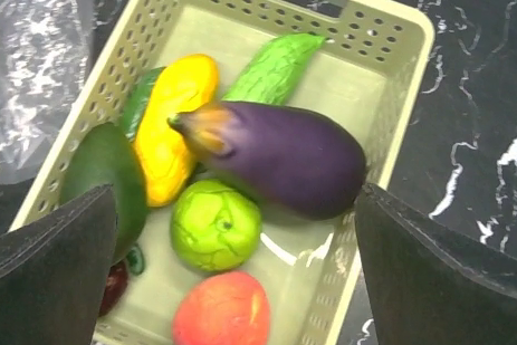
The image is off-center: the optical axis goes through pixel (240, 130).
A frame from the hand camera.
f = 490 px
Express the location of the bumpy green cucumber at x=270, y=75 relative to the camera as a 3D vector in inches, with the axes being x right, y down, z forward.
0.9, -1.6, 14.5

